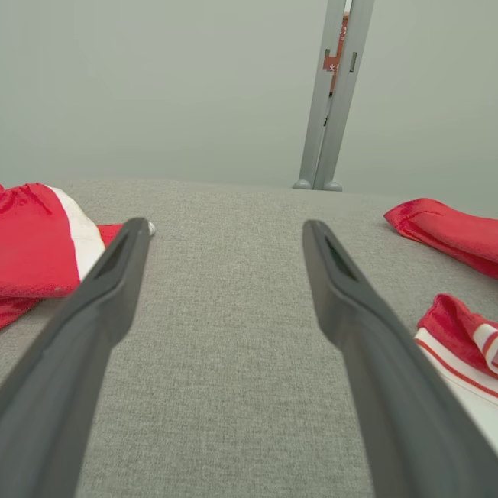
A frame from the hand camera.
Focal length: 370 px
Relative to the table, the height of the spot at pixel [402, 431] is 145mm.
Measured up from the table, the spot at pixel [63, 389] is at 145mm.
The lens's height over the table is 202mm.
